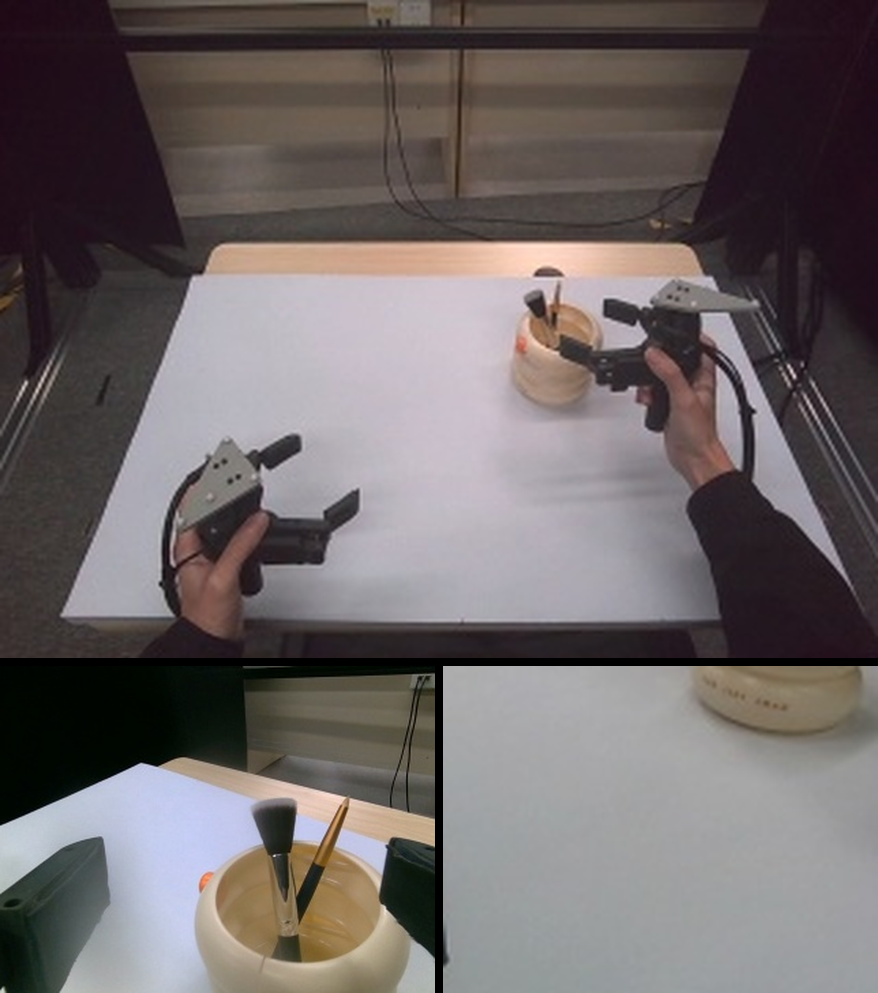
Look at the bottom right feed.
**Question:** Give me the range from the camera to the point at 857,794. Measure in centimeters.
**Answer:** It's about 33.6 cm away.

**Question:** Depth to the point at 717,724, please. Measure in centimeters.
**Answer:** Around 38.7 cm.

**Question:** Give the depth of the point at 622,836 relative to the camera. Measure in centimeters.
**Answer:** The depth is 29.3 cm.

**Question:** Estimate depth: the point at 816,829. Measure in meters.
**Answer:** I'd say 0.308 m.

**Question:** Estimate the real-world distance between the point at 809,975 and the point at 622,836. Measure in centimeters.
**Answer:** About 10.0 cm.

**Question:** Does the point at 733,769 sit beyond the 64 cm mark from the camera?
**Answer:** No.

